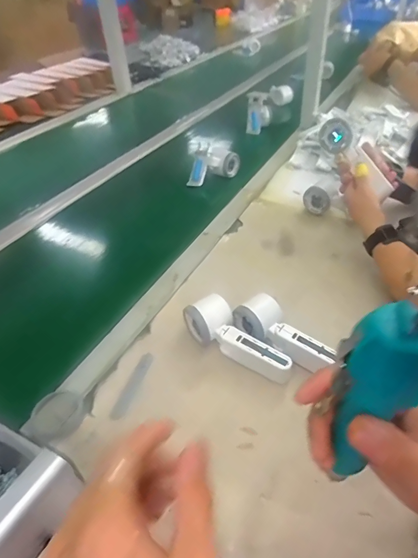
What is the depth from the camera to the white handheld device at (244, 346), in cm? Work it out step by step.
Opposite edges: (193, 303), (282, 383)
Actual span across the line of sight: about 16.4 cm
Span in the image = sqrt((282 - 193)^2 + (383 - 303)^2) = 120 px
Focal length: about 380 px
Distance from the camera = focal length * actual span / span in the image = 380 * 16.4 / 120 = 51.9 cm
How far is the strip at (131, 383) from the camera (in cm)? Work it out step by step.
Opposite edges: (151, 354), (113, 419)
Actual span across the line of sight: about 9.9 cm
Span in the image = sqrt((151 - 113)^2 + (419 - 354)^2) = 75 px
Distance from the camera = focal length * actual span / span in the image = 380 * 9.9 / 75 = 50.2 cm
